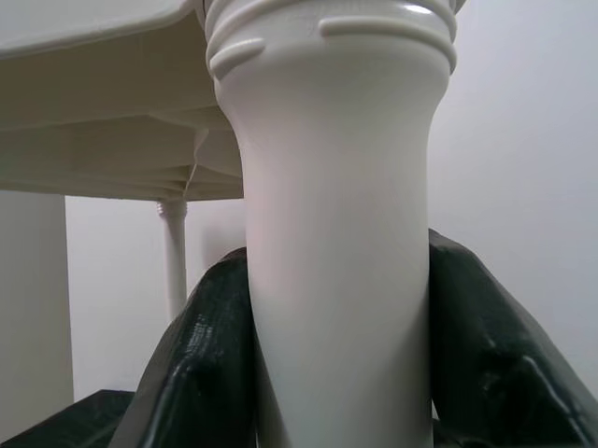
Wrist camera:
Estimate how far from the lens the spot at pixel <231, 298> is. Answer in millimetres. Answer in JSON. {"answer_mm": 66}
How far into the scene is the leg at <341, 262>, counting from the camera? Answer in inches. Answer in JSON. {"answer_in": 2.5}
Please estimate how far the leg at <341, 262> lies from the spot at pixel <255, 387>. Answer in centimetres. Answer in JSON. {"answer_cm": 2.8}
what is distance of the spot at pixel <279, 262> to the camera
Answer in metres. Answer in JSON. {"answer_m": 0.065}
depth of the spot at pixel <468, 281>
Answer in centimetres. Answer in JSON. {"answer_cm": 6.3}
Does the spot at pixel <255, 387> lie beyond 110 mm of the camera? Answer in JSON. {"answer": false}
